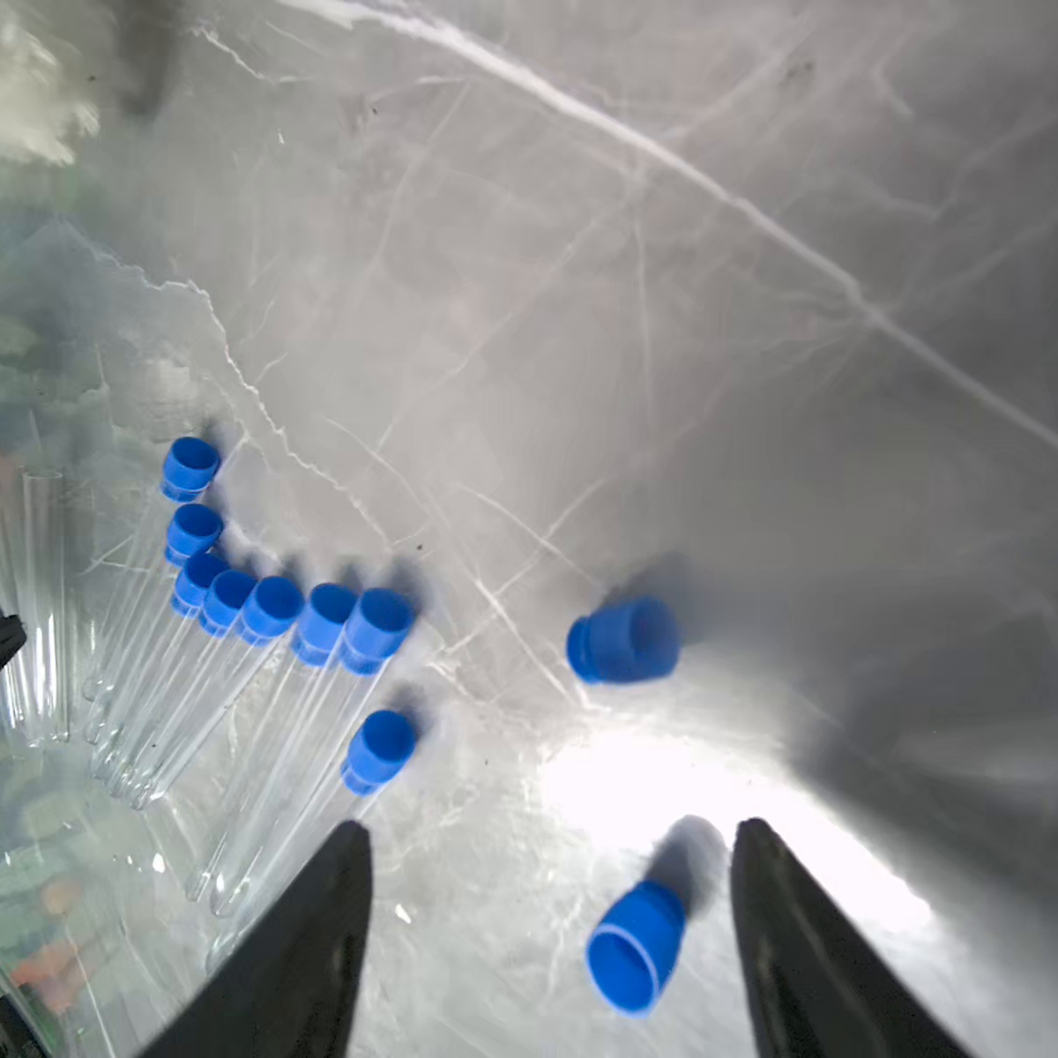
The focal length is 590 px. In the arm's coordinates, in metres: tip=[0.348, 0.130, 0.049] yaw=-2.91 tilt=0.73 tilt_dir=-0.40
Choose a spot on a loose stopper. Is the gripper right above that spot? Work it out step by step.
Loose stopper: pixel (636, 943)
Where the gripper would land: (640, 765)
Gap right in the picture ≈ 0.008 m
Gap up in the picture ≈ -0.022 m
Picture right, in the arm's axes = (cos(yaw), sin(yaw)) = (cos(-2.91), sin(-2.91)) = (-0.973, -0.230)
Picture up, in the arm's axes = (-sin(yaw), cos(yaw)) = (0.230, -0.973)
Move = gap right · picture right + gap up · picture up = 0.008 · (-0.973, -0.230) + (-0.022) · (0.230, -0.973) = (-0.013, 0.020) m
Target = tip + move = (0.348, 0.130) + (-0.013, 0.020) = (0.335, 0.150) m
Distance to move = √((-0.013)² + 0.020²) = 0.024 m
Lined up (within 0.02 m)? 0.024 ≥ 0.02, so no
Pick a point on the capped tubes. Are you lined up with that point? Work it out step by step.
Capped tubes: pixel (205, 705)
Where the gripper would land: (640, 765)
Gap right in the picture ≈ -0.188 m
Gap up in the picture ≈ -0.030 m, ignoring height (the point only appears above the landing spot because of the viewpoint)
Picture right, in the arm's axes = (cos(yaw), sin(yaw)) = (cos(-2.91), sin(-2.91)) = (-0.973, -0.230)
Picture up, in the arm's axes = (-sin(yaw), cos(yaw)) = (0.230, -0.973)
Move = gap right · picture right + gap up · picture up = -0.188 · (-0.973, -0.230) + (-0.030) · (0.230, -0.973) = (0.176, 0.072) m
Target = tip + move = (0.348, 0.130) + (0.176, 0.072) = (0.524, 0.202) m
Distance to move = √(0.176² + 0.072²) = 0.190 m
Lined up (within 0.02 m)? 0.190 ≥ 0.02, so no
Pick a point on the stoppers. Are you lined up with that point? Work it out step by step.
Stoppers: pixel (273, 608)
Where the gripper would land: (640, 765)
Gap right in the picture ≈ -0.117 m
Gap up in the picture ≈ 0.018 m
Picture right, in the arm's axes = (cos(yaw), sin(yaw)) = (cos(-2.91), sin(-2.91)) = (-0.973, -0.230)
Picture up, in the arm's axes = (-sin(yaw), cos(yaw)) = (0.230, -0.973)
Move = gap right · picture right + gap up · picture up = -0.117 · (-0.973, -0.230) + 0.018 · (0.230, -0.973) = (0.118, 0.009) m
Target = tip + move = (0.348, 0.130) + (0.118, 0.009) = (0.466, 0.139) m
Distance to move = √(0.118² + 0.009²) = 0.118 m
Lined up (within 0.02 m)? 0.118 ≥ 0.02, so no
